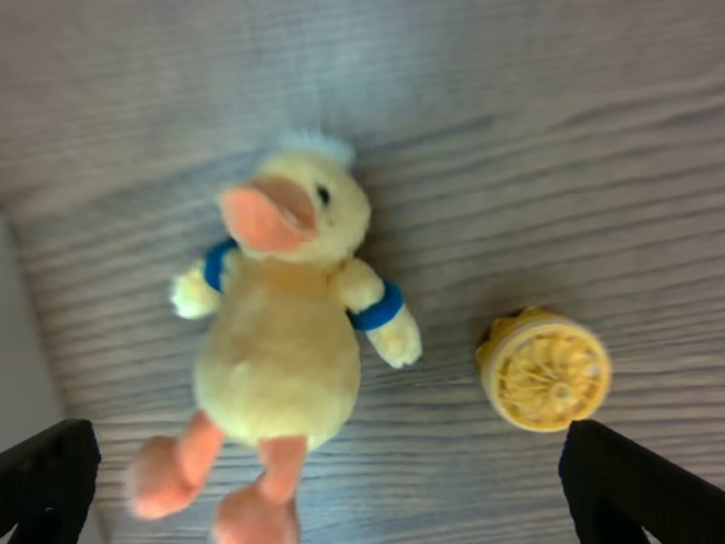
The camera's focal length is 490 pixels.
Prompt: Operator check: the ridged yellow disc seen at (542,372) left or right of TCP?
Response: right

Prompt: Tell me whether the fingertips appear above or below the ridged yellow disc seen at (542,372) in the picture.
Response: below

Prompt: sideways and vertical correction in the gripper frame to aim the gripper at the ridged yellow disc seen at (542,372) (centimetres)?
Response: 9.2 centimetres right, 5.3 centimetres down

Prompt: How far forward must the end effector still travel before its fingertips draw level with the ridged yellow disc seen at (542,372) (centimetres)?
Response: 9.7 centimetres

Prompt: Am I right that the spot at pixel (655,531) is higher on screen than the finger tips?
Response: no

